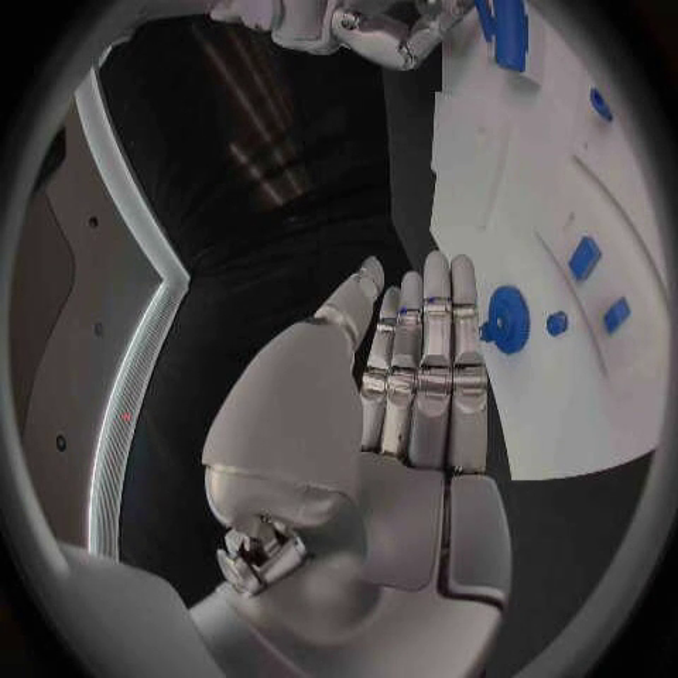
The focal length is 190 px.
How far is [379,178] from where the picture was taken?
0.910 m

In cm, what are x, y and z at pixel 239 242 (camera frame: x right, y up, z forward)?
(-73.3, 55.6, 119.3)

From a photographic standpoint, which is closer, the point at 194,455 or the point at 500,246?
the point at 500,246

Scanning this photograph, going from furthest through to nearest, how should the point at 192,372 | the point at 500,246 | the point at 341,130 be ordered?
the point at 192,372 > the point at 341,130 > the point at 500,246

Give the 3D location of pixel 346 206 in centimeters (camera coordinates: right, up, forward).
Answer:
(2.4, 63.0, 104.1)

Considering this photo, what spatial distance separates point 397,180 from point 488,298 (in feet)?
1.472

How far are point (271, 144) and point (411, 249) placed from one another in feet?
2.849

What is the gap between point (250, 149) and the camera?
2.544 feet

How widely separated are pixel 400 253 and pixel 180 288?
1.722m

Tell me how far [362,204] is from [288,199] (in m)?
0.435

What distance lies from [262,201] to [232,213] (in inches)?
9.25

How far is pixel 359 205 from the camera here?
1.032 m

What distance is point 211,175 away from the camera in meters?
0.843

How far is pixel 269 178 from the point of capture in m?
0.907

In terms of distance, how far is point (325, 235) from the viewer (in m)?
1.122

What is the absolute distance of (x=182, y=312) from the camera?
123.0 cm

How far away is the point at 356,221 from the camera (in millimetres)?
1108

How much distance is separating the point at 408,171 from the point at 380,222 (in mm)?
718

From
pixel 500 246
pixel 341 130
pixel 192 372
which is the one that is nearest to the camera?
pixel 500 246

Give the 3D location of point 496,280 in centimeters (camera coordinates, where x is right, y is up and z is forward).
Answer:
(18.2, 5.6, 18.1)

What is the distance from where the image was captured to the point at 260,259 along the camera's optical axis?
118.4cm

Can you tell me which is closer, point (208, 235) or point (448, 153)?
point (448, 153)

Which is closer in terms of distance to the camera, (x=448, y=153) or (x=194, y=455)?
(x=448, y=153)
